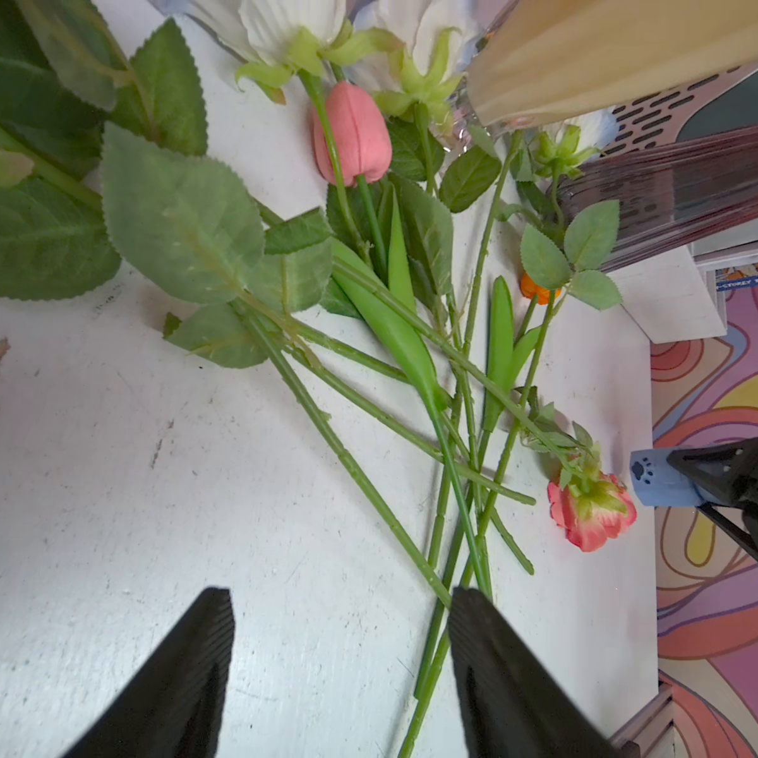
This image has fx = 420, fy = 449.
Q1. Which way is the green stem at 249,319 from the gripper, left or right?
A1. Left

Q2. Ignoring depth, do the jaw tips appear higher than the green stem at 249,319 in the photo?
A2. No

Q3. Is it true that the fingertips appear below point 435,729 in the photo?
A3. No

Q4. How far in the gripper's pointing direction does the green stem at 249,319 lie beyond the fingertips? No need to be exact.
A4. About 8 cm

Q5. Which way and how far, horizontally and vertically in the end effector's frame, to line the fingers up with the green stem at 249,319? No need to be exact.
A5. 3 cm to the left and 4 cm up

